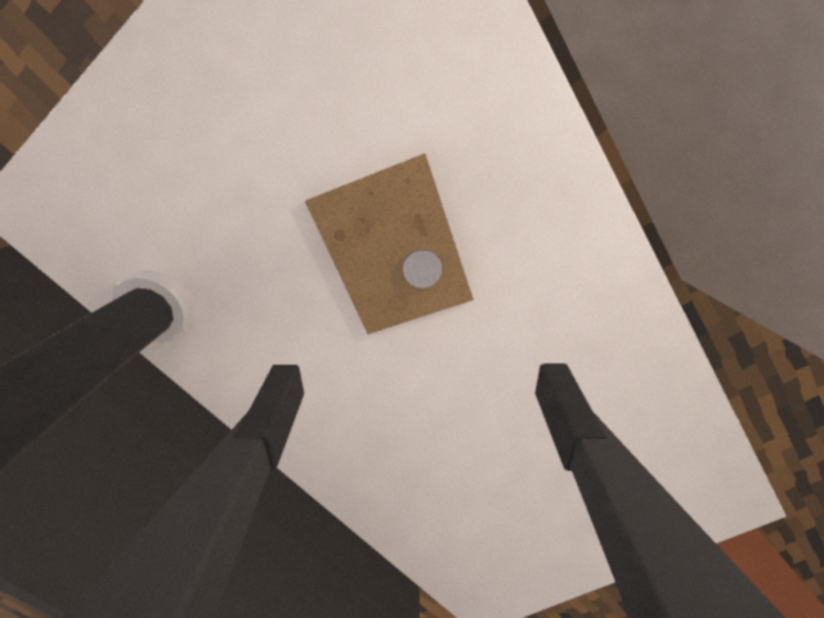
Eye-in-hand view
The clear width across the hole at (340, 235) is 1.3 centimetres.
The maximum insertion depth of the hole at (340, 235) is 0.6 centimetres.
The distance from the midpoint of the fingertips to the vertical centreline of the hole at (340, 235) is 9.1 centimetres.
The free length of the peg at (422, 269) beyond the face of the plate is 0.9 centimetres.
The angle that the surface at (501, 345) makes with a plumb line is 90°.
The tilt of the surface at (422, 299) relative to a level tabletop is 0°.
